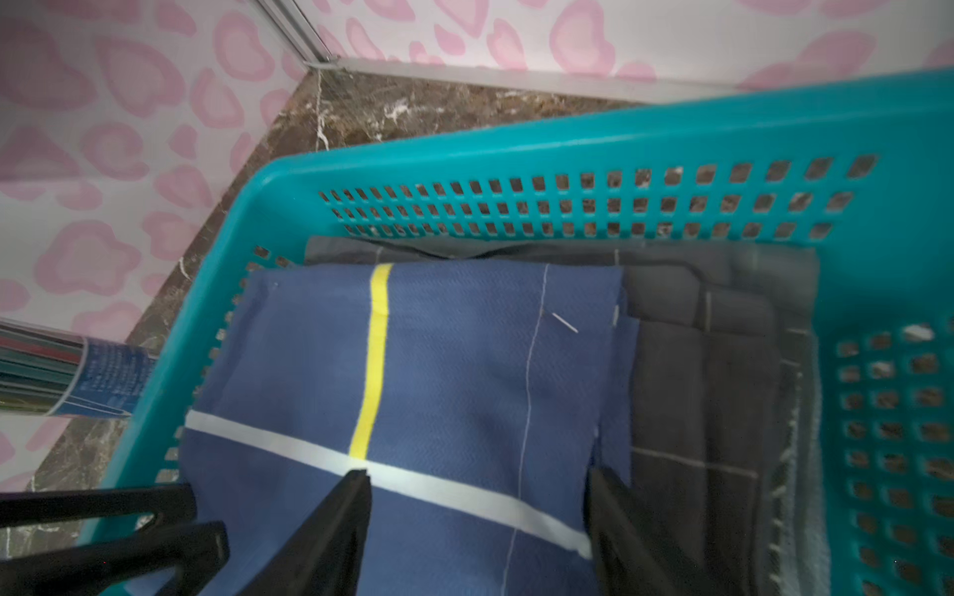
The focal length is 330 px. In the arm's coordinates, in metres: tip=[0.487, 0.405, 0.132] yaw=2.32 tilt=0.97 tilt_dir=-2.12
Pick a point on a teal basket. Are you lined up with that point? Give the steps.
Teal basket: at (823, 168)
Going straight down, the gripper lands at: (510, 486)
Gap right in the picture ≈ 0.121 m
Gap up in the picture ≈ 0.095 m
Picture right, in the arm's axes = (cos(yaw), sin(yaw)) = (cos(2.32), sin(2.32)) = (-0.681, 0.732)
Picture up, in the arm's axes = (-sin(yaw), cos(yaw)) = (-0.732, -0.681)
Move = gap right * picture right + gap up * picture up = 0.121 * (-0.681, 0.732) + 0.095 * (-0.732, -0.681) = (-0.152, 0.024) m
Target = tip + move = (0.487, 0.405) + (-0.152, 0.024) = (0.335, 0.429) m
Distance to move = sqrt((-0.152)^2 + 0.024^2) = 0.154 m
Lined up (within 0.02 m)? 0.154 >= 0.02, so no
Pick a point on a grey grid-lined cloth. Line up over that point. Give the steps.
Grey grid-lined cloth: at (723, 301)
Going straight down, the gripper lands at: (510, 486)
Gap right in the picture ≈ 0.086 m
Gap up in the picture ≈ 0.060 m
Picture right, in the arm's axes = (cos(yaw), sin(yaw)) = (cos(2.32), sin(2.32)) = (-0.681, 0.732)
Picture up, in the arm's axes = (-sin(yaw), cos(yaw)) = (-0.732, -0.681)
Move = gap right * picture right + gap up * picture up = 0.086 * (-0.681, 0.732) + 0.060 * (-0.732, -0.681) = (-0.102, 0.022) m
Target = tip + move = (0.487, 0.405) + (-0.102, 0.022) = (0.385, 0.427) m
Distance to move = sqrt((-0.102)^2 + 0.022^2) = 0.104 m
Already lined up (within 0.02 m)? 0.104 >= 0.02, so no
